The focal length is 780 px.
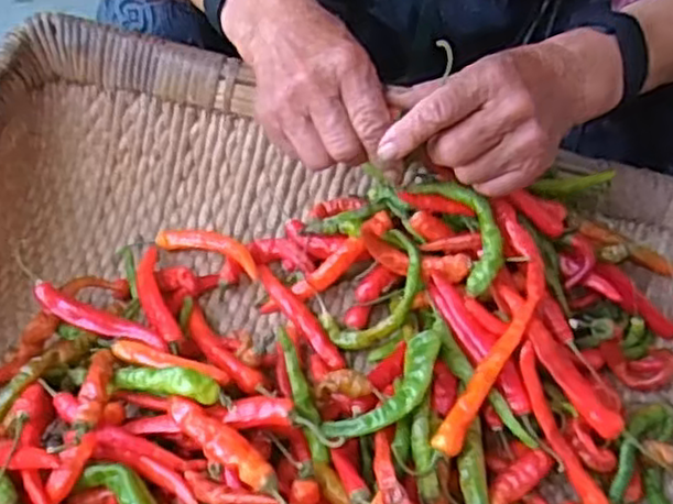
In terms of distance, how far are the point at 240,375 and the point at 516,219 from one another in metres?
0.201

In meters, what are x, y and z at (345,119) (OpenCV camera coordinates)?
(0.005, -0.077, 0.452)

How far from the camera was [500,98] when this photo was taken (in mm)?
438

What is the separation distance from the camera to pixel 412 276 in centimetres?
51.9

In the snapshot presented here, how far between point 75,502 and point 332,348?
18.8cm

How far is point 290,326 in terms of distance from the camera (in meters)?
0.545

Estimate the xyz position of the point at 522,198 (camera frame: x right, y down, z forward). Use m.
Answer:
(0.119, -0.034, 0.504)

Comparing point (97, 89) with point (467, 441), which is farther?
point (97, 89)

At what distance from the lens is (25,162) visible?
1.989ft

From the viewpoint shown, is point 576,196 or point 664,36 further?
point 576,196

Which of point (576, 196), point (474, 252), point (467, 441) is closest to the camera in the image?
point (467, 441)

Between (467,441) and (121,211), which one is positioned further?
(121,211)

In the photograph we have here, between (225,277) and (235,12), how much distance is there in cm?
18.6

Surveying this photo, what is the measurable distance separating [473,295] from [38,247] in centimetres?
33.8

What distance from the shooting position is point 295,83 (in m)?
0.453

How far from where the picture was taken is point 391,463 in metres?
0.426

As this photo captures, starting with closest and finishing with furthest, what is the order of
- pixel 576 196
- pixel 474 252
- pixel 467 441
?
pixel 467 441 → pixel 474 252 → pixel 576 196

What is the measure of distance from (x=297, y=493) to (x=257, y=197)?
246 millimetres

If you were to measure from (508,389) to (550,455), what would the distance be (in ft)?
0.145

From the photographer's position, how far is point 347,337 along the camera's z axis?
539 mm

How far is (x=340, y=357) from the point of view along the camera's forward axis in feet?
1.743

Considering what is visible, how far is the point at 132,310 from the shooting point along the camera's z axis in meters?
0.554

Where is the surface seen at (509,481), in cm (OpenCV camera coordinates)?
(10.0, 13.3, 45.4)
